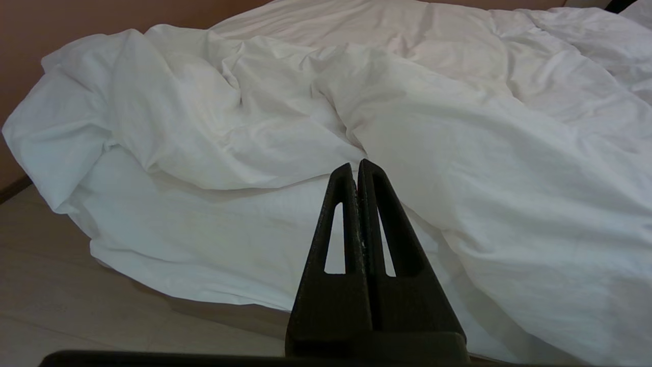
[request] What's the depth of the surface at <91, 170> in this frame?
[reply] Roughly 24.1 in
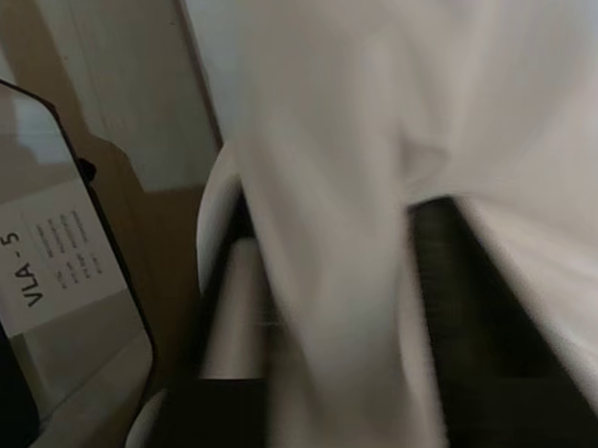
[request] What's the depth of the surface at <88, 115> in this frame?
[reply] Roughly 31.8 in
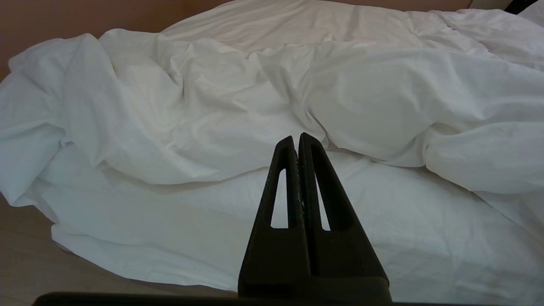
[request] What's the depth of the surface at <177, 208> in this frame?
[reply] Roughly 20.0 in
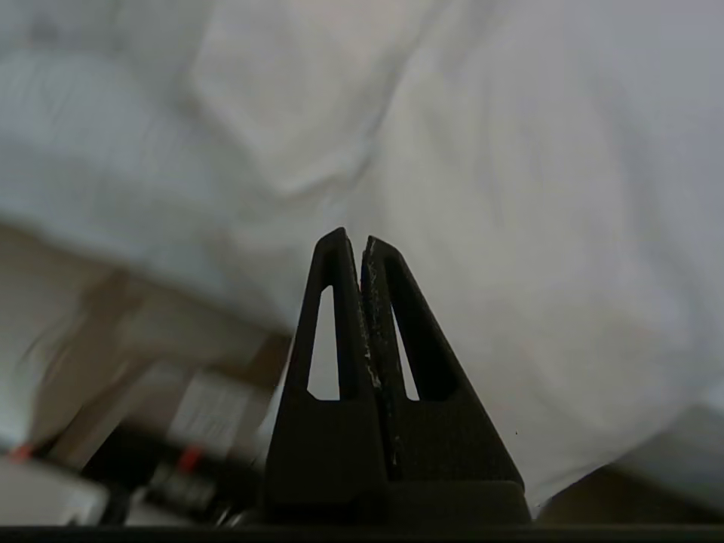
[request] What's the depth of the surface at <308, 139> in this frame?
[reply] Roughly 17.5 in
